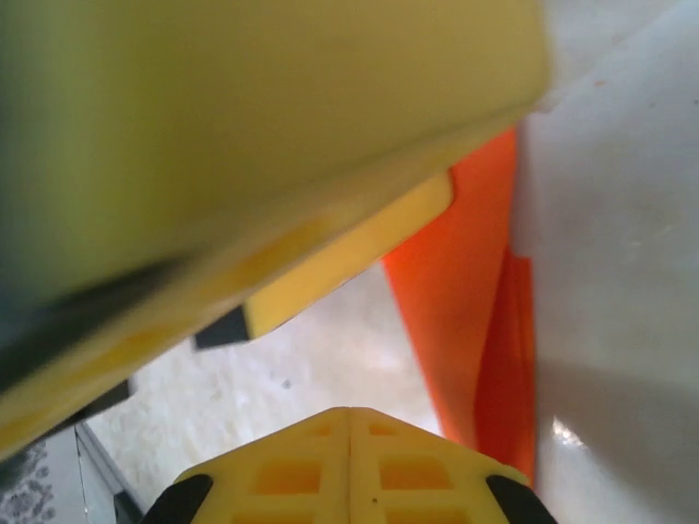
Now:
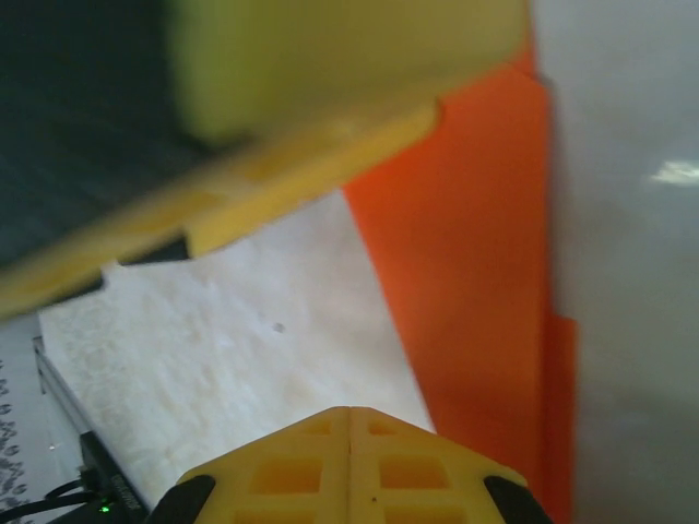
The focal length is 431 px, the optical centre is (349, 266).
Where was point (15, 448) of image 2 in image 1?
[52, 512]
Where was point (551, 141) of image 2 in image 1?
moved
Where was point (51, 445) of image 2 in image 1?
[86, 508]
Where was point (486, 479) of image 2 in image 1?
on the gripper
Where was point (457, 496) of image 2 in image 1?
on the gripper
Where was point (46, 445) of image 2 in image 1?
[79, 506]
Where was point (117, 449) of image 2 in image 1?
[147, 504]
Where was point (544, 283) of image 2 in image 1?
moved
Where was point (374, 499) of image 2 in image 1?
on the gripper
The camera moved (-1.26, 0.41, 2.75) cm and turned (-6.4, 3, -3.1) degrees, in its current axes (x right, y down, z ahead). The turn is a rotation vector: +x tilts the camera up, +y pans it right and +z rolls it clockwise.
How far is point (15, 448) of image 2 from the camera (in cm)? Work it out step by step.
Same point in image 1: (52, 512)
Lens distortion: small
Corrected for the turn = (52, 512) rotated by (6.4, -3, 3.1) degrees = (23, 443)
Disparity in x = 23 − 15 = 8 px, too small to triangulate
Estimated depth ≈ 52.0 cm
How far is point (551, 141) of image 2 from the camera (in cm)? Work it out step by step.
Same point in image 1: it moved, so can't triangulate
Estimated depth ≈ 7.8 cm
